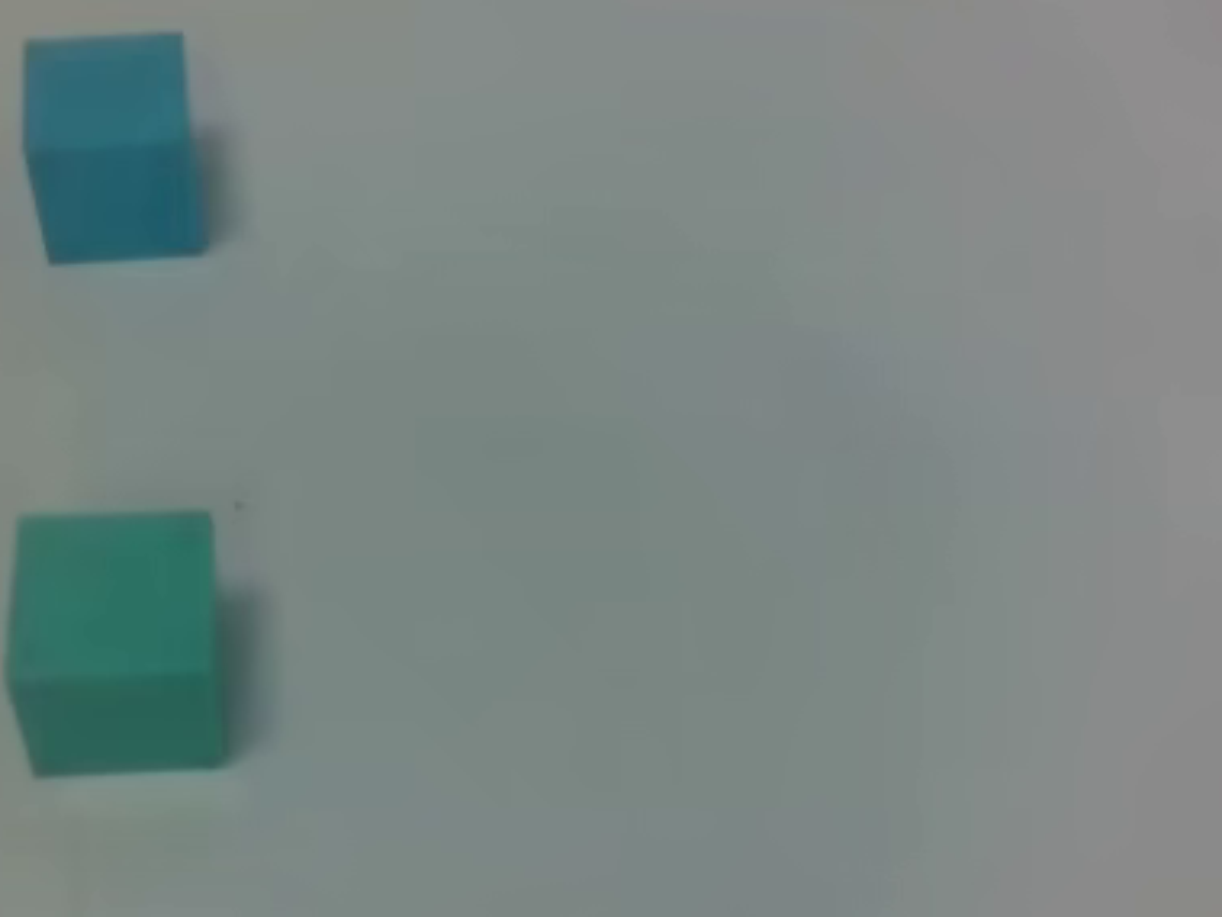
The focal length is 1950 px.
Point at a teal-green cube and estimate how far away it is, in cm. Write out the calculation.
Location: (110, 612)
Edge pixels: (108, 515), (120, 769)
Size in pixels = √((120 - 108)² + (769 - 515)²) = 254 px
Physical size ≈ 5.3 cm
Distance from the camera = focal length × physical size / size in pixels = 1950 × 5.3 / 254 = 40.7 cm
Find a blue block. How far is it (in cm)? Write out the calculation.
Location: (104, 98)
Edge pixels: (98, 40), (122, 258)
Size in pixels = √((122 - 98)² + (258 - 40)²) = 219 px
Physical size ≈ 5.4 cm
Distance from the camera = focal length × physical size / size in pixels = 1950 × 5.4 / 219 = 48.1 cm
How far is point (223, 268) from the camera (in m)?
0.510
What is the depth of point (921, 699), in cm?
43.1
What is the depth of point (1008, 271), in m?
0.518
